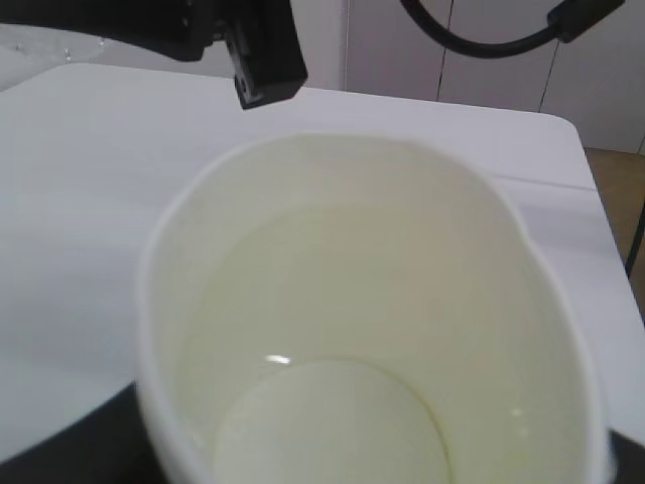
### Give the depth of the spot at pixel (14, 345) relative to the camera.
~244 mm

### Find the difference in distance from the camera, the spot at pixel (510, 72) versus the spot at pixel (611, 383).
~1568 mm

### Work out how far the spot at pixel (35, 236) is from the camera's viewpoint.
~314 mm

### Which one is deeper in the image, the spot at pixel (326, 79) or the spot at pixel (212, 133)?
the spot at pixel (326, 79)

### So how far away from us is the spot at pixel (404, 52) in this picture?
~1791 mm

